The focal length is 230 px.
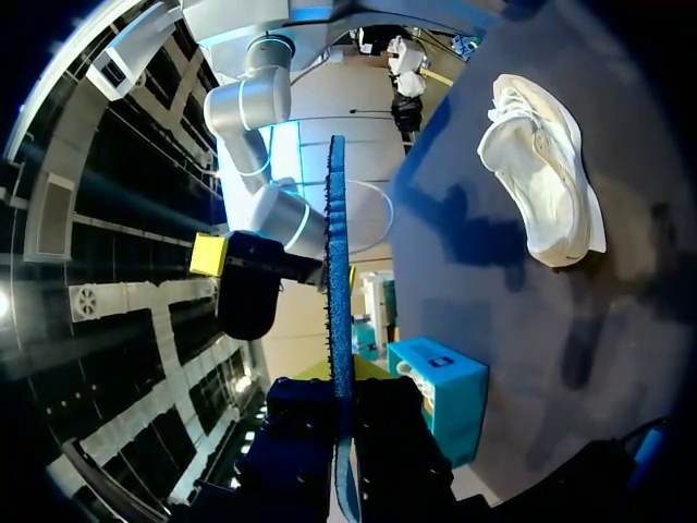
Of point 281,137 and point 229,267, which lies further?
point 281,137

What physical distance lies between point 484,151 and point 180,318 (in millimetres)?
4926

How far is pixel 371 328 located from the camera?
6.166 feet

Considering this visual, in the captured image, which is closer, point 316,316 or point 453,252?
point 453,252

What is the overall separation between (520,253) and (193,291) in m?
5.225

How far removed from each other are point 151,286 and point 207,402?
2756 mm

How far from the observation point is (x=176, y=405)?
110.41 inches

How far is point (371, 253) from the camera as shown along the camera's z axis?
2346mm

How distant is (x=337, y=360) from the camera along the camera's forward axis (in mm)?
74

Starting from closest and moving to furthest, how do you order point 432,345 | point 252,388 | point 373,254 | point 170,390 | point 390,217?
point 432,345 < point 390,217 < point 373,254 < point 170,390 < point 252,388

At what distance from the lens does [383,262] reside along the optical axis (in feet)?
7.775

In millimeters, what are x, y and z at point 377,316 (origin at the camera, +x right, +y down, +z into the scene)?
(256, 409, 1861)

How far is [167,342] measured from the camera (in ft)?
10.139

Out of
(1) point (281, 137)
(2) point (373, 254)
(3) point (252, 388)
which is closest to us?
(1) point (281, 137)

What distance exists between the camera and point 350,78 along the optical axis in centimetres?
202.1

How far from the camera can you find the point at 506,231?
1.112ft

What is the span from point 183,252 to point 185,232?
40.8 centimetres

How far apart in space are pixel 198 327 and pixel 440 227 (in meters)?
5.096

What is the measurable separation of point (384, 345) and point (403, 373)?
4.347 feet

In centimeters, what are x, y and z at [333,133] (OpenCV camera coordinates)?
(-13.1, -140.6, 213.8)

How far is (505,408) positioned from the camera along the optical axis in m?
0.317

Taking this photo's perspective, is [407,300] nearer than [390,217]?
Yes

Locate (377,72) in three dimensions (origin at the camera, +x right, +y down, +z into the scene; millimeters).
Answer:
(377, -2360, 2038)
